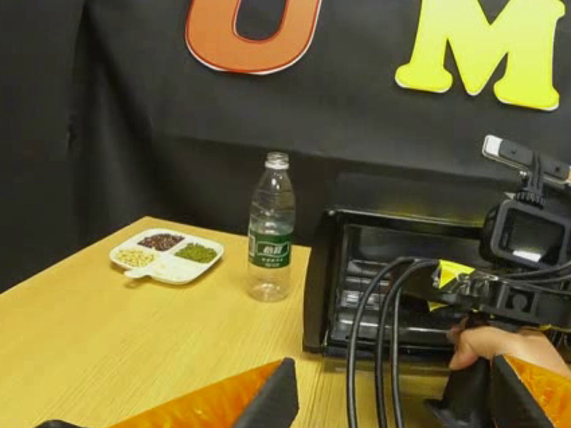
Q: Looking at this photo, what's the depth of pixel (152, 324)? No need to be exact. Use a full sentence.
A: Pixel (152, 324) is at a depth of 47 centimetres.
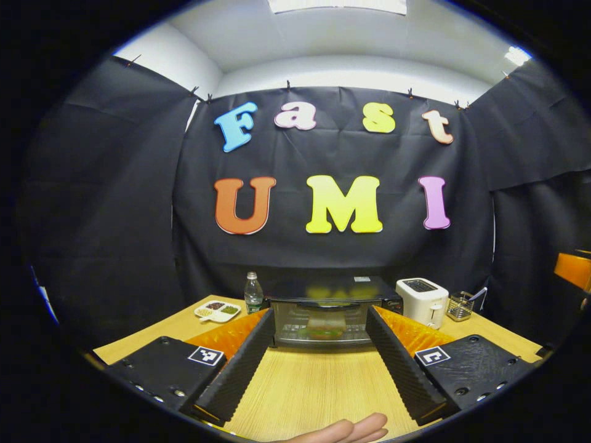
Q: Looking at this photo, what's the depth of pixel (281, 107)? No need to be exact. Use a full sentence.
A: Pixel (281, 107) is at a depth of 90 centimetres.
